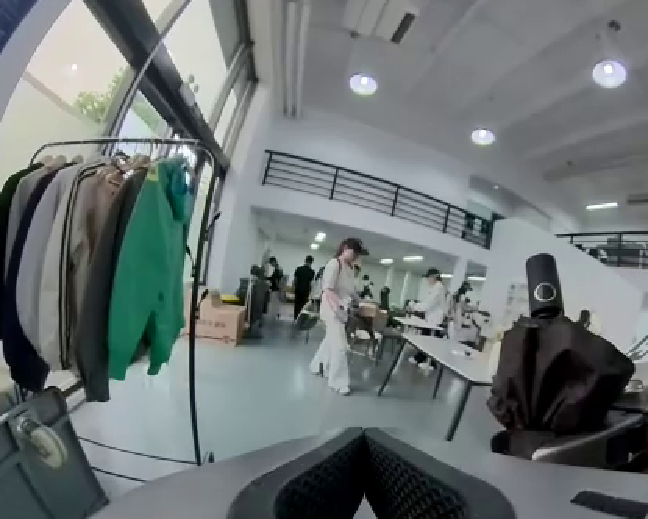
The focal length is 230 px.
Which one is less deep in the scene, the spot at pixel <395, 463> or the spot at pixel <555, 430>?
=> the spot at pixel <395, 463>
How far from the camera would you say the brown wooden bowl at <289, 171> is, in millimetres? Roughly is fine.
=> can't see any brown wooden bowl
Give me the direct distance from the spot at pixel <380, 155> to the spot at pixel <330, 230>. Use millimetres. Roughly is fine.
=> about 2256 mm
